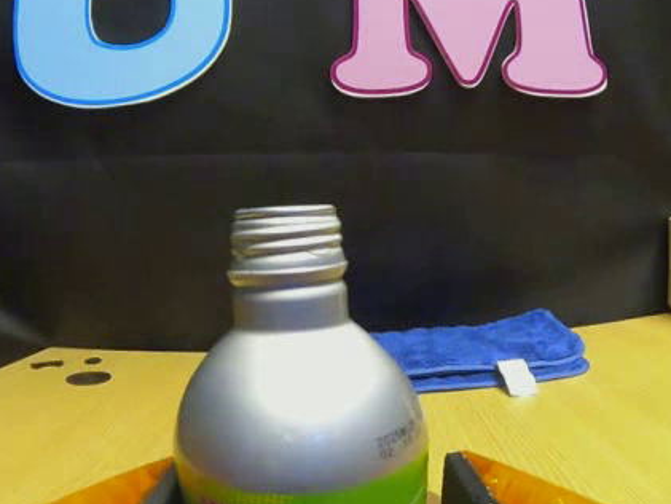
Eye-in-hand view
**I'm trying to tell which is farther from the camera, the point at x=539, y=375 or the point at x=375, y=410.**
the point at x=539, y=375

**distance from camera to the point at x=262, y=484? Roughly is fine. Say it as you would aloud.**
ten centimetres

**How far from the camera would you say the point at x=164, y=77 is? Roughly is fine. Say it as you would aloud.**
fifty-two centimetres

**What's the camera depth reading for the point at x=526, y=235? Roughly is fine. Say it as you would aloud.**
sixty-two centimetres

